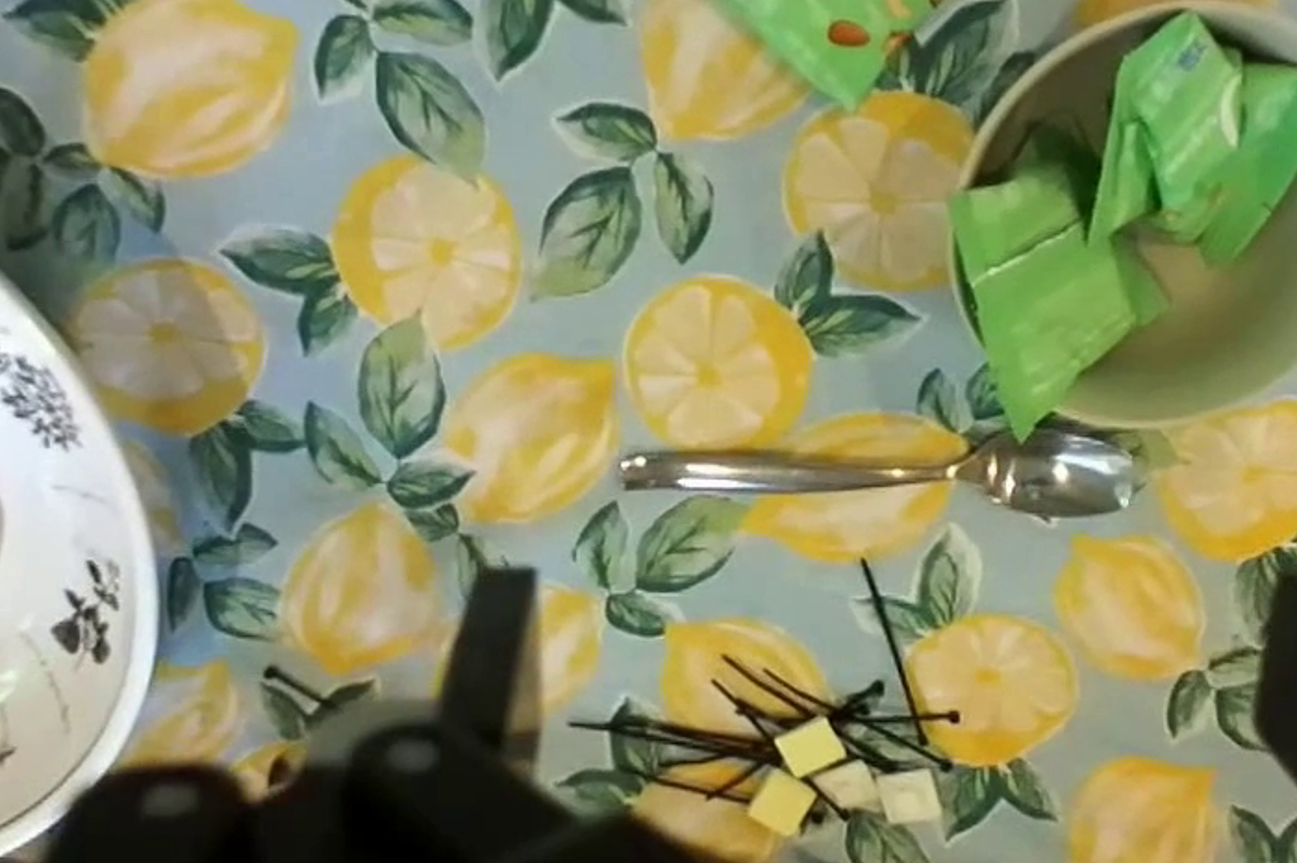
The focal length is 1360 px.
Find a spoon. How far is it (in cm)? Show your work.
Location: (1064, 475)
Edges: (617, 474), (1134, 474)
Apparent size = 1134 - 617 = 517 px
Actual size ~ 20.8 cm
Depth = focal length * actual size / apparent size = 1360 * 20.8 / 517 = 54.7 cm
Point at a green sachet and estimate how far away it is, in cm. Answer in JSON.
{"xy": [1286, 99], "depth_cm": 45.0}
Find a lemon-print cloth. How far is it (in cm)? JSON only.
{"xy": [447, 234], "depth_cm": 53.2}
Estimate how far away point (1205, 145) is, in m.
0.451
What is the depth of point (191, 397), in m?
0.565
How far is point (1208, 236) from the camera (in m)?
0.491
